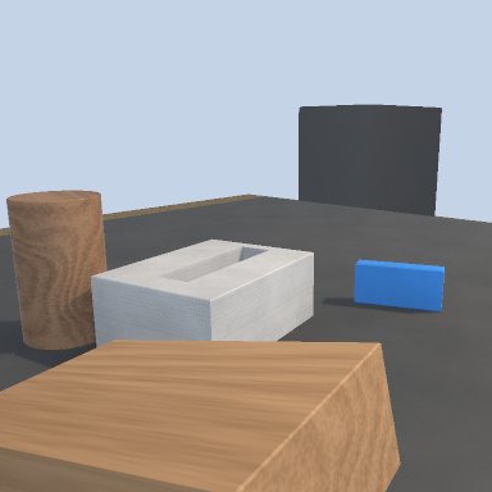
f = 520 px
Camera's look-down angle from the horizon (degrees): 13
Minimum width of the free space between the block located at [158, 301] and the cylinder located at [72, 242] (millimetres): 8
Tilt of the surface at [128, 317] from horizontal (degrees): 90
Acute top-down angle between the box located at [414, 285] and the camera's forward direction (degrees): 67
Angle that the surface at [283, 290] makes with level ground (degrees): 90
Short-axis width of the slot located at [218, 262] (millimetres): 21
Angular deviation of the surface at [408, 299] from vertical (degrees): 0
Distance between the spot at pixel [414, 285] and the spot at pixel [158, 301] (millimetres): 174
